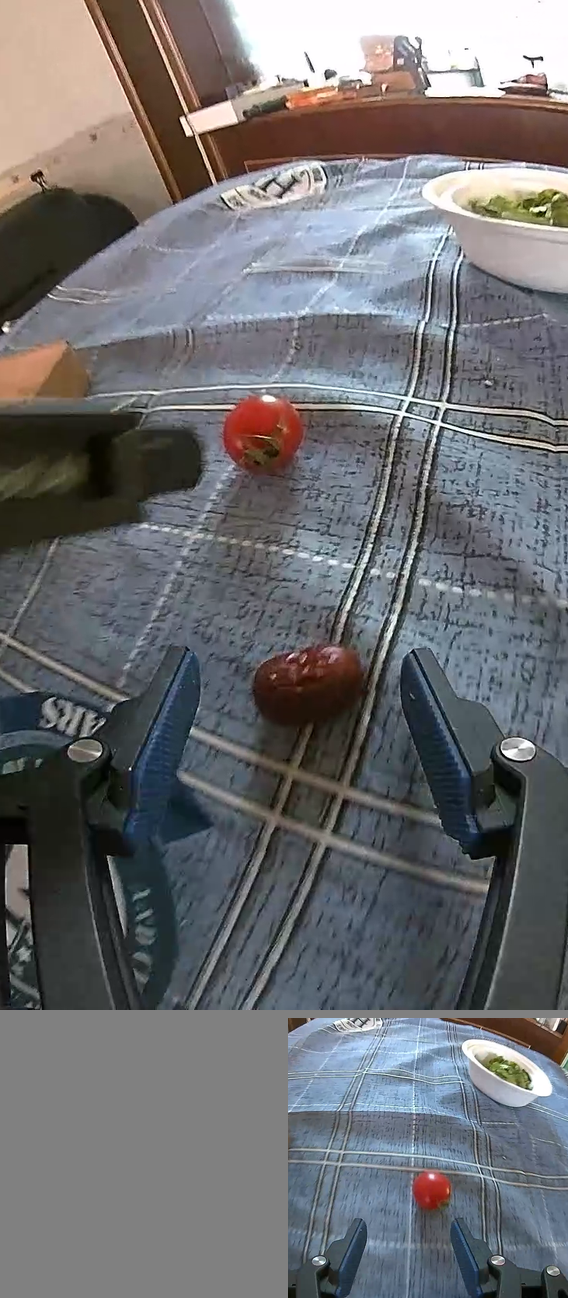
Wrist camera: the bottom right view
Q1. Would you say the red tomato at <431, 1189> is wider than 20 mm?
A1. yes

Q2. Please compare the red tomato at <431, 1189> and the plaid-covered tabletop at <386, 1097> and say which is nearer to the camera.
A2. Should be the red tomato.

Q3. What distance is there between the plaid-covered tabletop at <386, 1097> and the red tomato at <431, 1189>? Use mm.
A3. About 139 mm.

